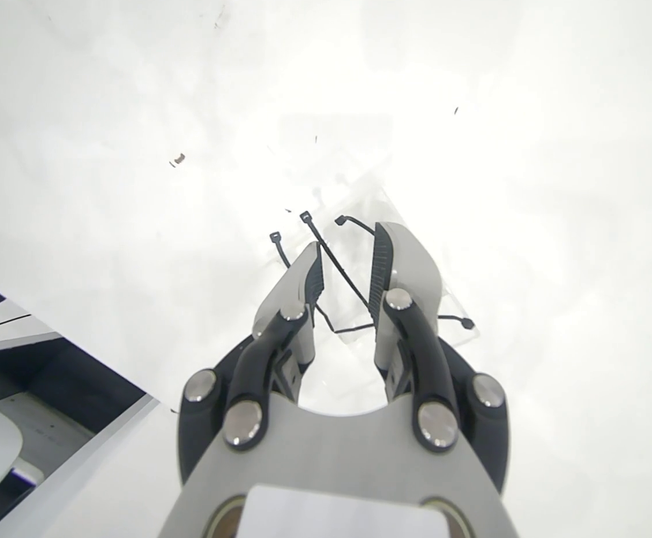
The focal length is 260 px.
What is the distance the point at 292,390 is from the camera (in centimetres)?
8.6

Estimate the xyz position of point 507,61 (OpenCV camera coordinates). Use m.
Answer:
(0.090, -0.103, 0.110)

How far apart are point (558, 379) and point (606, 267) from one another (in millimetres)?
85

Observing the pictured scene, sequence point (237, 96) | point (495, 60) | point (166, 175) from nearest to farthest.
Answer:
point (495, 60), point (237, 96), point (166, 175)

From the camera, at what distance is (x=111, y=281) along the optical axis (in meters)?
0.215

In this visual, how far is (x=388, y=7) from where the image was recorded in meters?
0.111

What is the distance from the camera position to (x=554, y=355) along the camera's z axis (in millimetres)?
170

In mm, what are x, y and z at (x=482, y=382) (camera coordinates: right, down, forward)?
(42, 30, 70)

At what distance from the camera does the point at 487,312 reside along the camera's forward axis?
167 millimetres

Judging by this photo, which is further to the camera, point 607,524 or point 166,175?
point 607,524

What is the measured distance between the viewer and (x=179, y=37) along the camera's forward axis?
0.441 ft

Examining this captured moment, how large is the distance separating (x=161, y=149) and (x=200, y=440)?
16.7cm

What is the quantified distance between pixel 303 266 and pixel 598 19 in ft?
0.581

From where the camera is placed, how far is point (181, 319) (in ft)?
0.715

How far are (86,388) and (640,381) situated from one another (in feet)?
2.486

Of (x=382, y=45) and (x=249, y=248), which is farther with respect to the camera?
(x=249, y=248)

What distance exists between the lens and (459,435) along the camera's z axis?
6.0cm

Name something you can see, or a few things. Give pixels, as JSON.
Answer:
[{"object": "clear plastic sheet", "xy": [354, 254]}]
